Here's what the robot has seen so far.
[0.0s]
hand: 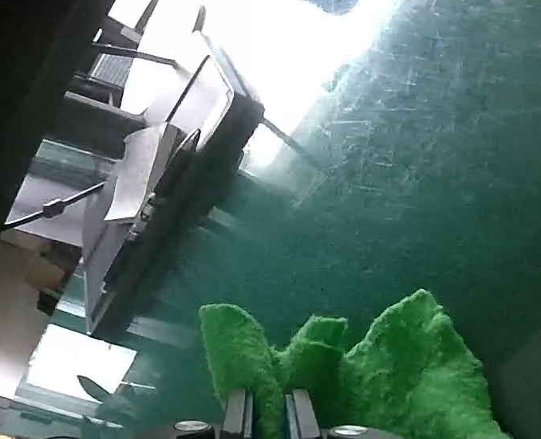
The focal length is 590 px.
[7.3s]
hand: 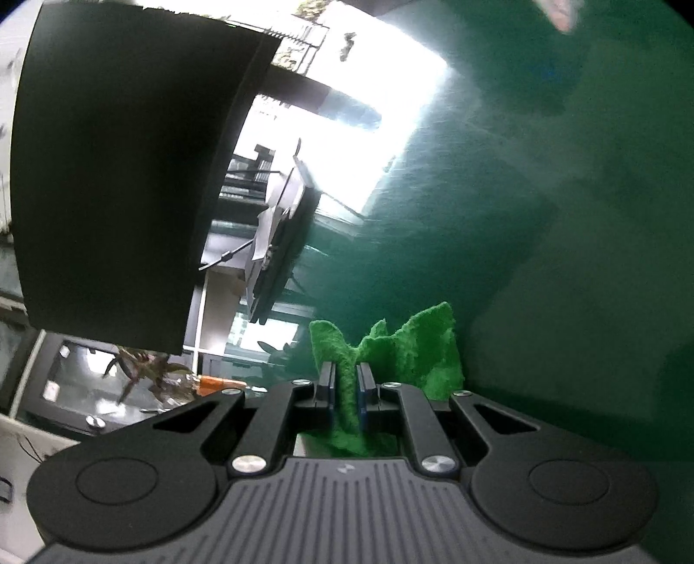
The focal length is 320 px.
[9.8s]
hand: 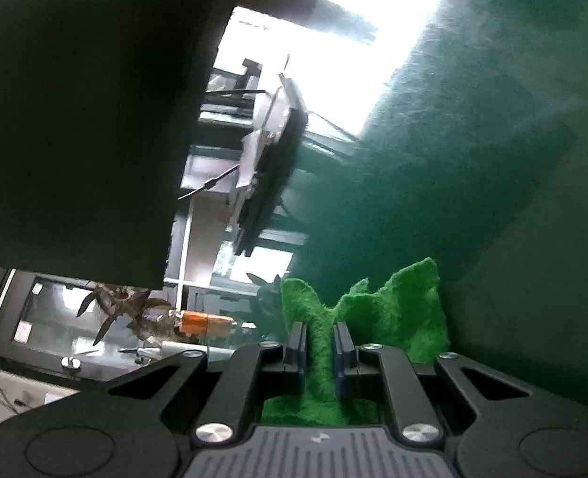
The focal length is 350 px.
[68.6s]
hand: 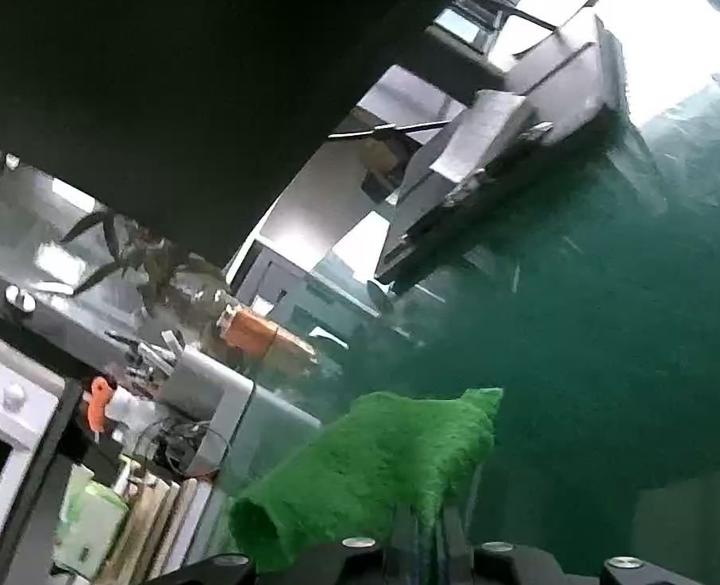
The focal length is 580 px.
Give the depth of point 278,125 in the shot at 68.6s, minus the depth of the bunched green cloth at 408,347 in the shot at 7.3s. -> 0.279 m
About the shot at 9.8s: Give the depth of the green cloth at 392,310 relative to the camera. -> About 0.122 m
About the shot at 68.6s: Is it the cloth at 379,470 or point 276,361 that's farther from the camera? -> Point 276,361
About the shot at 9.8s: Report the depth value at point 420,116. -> About 0.159 m
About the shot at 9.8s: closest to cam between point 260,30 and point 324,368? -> Point 324,368
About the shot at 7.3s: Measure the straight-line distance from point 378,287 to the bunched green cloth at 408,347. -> About 0.077 m
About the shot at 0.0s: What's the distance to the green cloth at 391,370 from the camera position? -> About 0.127 m
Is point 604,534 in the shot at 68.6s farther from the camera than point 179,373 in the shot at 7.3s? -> No
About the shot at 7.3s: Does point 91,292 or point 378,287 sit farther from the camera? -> Point 91,292
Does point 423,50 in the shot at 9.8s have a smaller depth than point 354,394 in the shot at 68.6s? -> Yes
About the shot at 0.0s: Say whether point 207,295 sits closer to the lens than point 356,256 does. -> No
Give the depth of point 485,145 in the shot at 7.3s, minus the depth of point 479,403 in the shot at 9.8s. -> 0.074 m
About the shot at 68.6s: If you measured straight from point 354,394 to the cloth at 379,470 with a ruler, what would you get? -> About 0.221 m
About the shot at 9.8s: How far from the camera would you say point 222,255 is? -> About 0.642 m
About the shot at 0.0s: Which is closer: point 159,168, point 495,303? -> Point 495,303
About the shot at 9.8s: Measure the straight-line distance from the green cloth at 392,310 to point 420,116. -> About 0.098 m
